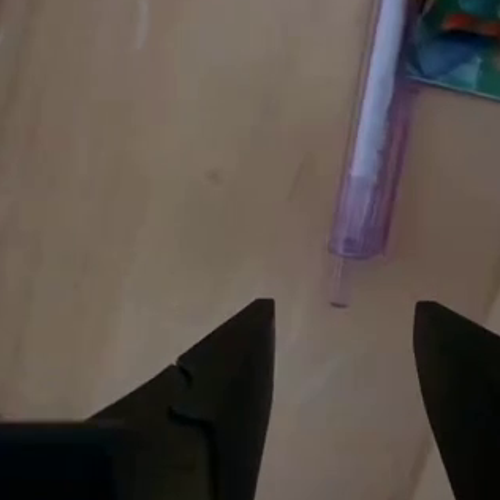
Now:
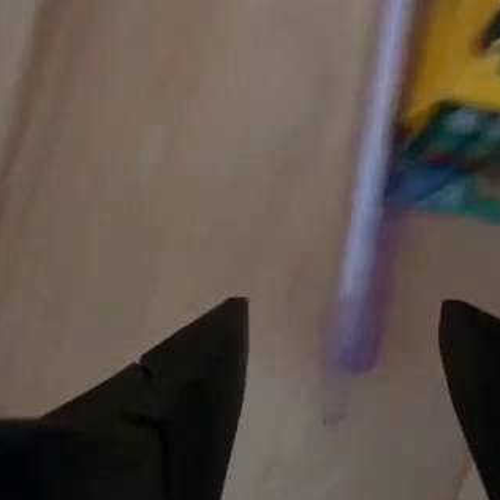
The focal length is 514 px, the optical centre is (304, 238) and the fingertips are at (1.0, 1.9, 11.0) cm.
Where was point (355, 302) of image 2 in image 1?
[367, 185]
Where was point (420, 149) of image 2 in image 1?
[440, 16]
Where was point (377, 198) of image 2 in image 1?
[391, 72]
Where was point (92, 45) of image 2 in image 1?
out of view
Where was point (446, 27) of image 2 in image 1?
out of view
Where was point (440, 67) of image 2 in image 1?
out of view
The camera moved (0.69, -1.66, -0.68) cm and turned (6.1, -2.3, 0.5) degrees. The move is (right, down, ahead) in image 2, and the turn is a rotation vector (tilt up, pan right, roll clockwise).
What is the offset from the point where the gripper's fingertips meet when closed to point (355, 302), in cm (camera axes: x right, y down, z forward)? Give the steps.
In image 1: (367, 185)
Lens distortion: small
With the camera's turn undone = (367, 185) rotated by (-6.1, 2.3, -0.5) degrees = (387, 239)
Disparity in y = 239 − 302 = -63 px
Pixels from centre = 239 − 238 = 1 px
Depth = (focal length × move down − pixels from centre × move ahead) / disparity = (514 × (-1.66) − 1 × (-0.68)) / (-63) = (-853.24 − (-0.68)) / (-63) = -852.56 / (-63) = 13.5 cm
Right of the camera = (x − centre x) × depth / focal length = (355 − 304) × 13.5 / 514 = 1.3 cm
Down from the camera = (y − centre y) × depth / focal length = (302 − 238) × 13.5 / 514 = 1.7 cm
From the fingertips = (right, down, depth) − fingertips = (1.3, 1.7, 13.5) − (1.0, 1.9, 11.0) = (0.3, -0.2, 2.5) cm
Would the fingertips close on that exact spot? no
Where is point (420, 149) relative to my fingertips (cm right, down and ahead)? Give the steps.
In image 1: (440, 16)
Lens distortion: small
With the camera's turn undone = (440, 16) rotated by (-6.1, 2.3, -0.5) degrees = (455, 75)
Disparity in y = 75 − 149 = -74 px
Pixels from centre = 75 − 238 = -163 px
Depth = (focal length × move down − pixels from centre × move ahead) / disparity = (514 × (-1.66) − (-163) × (-0.68)) / (-74) = (-853.24 − 110.84) / (-74) = -964.08 / (-74) = 13.0 cm
Right of the camera = (x − centre x) × depth / focal length = (420 − 304) × 13.0 / 514 = 2.9 cm
Down from the camera = (y − centre y) × depth / focal length = (149 − 238) × 13.0 / 514 = -2.3 cm
From the fingertips = (right, down, depth) − fingertips = (2.9, -2.3, 13.0) − (1.0, 1.9, 11.0) = (1.9, -4.2, 2.0) cm
Would the fingertips close on that exact spot? no
